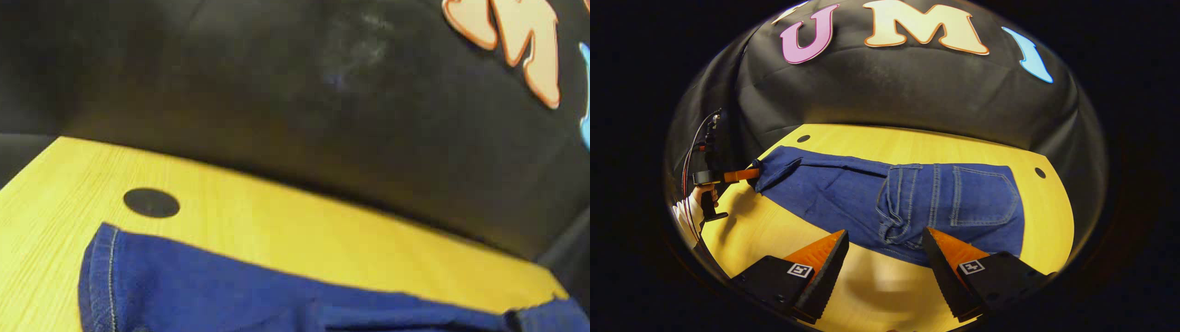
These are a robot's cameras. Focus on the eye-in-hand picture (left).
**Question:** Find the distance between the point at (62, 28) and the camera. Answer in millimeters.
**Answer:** 285

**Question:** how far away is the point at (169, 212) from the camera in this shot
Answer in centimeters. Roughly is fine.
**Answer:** 28

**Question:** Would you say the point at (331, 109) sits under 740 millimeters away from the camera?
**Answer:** yep

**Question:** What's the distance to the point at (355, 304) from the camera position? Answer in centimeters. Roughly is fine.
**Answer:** 25

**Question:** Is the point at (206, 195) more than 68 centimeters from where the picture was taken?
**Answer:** nope

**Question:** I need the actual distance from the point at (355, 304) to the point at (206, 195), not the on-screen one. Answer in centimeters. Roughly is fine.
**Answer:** 18

